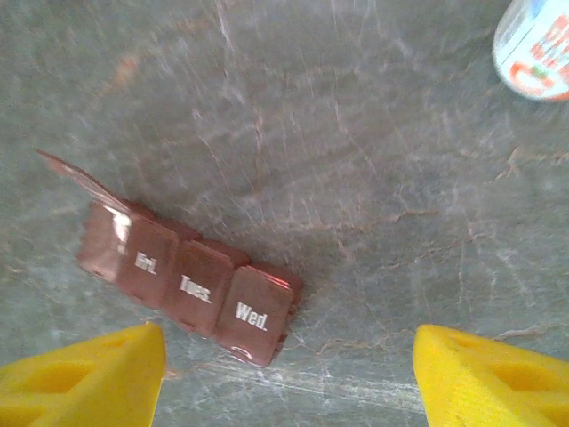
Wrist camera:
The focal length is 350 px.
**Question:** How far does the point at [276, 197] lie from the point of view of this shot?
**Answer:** 0.166 m

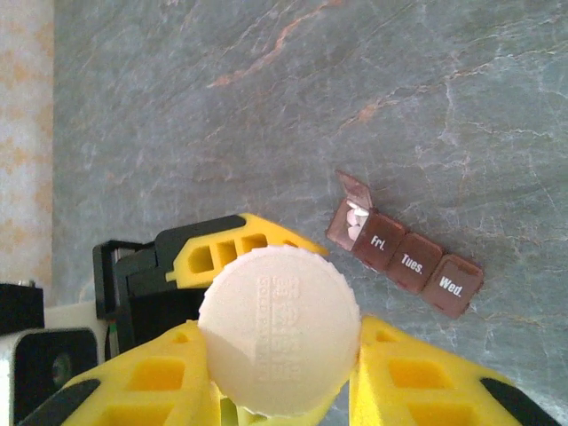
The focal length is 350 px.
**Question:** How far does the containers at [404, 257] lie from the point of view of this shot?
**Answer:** 0.249 m

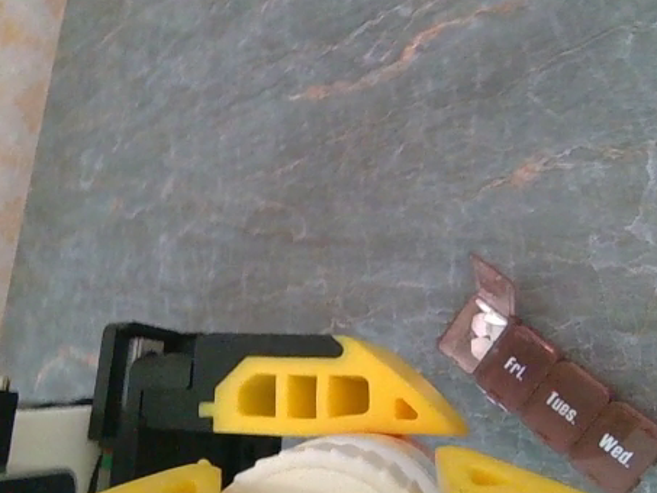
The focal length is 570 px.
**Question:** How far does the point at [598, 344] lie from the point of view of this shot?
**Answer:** 0.280 m

